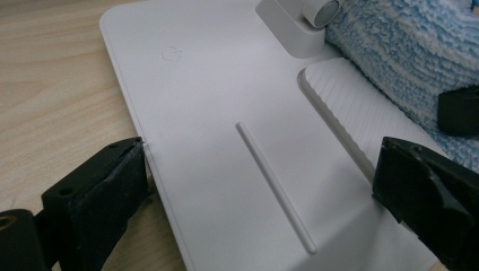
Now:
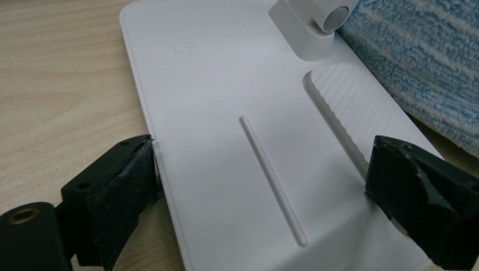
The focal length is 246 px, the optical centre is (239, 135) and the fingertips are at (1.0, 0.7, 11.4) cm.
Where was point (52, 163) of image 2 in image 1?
[14, 151]
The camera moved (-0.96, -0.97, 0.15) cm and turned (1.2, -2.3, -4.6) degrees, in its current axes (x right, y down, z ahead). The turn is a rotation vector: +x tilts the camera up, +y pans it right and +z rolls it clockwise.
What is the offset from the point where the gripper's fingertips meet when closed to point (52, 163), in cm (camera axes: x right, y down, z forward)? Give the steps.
In image 1: (14, 151)
Lens distortion: small
Without the rotation = (14, 151) rotated by (-1.2, 2.3, 4.6) degrees = (31, 138)
Shift in y = 138 - 163 = -25 px
Pixels from centre = 138 - 135 = 3 px
Depth = (focal length * move down - pixels from centre * move ahead) / shift = (246 * (-0.97) - 3 * 0.15) / (-25) = (-238.62 - 0.45) / (-25) = -239.07 / (-25) = 9.6 cm
Right of the camera = (x - centre x) * depth / focal length = (52 - 239) * 9.6 / 246 = -7.3 cm
Down from the camera = (y - centre y) * depth / focal length = (163 - 135) * 9.6 / 246 = 1.1 cm
From the fingertips = (right, down, depth) - fingertips = (-7.3, 1.1, 9.6) - (1.0, 0.7, 11.4) = (-8.3, 0.4, -1.8) cm
If I closed now, would that point be between the fingertips? no
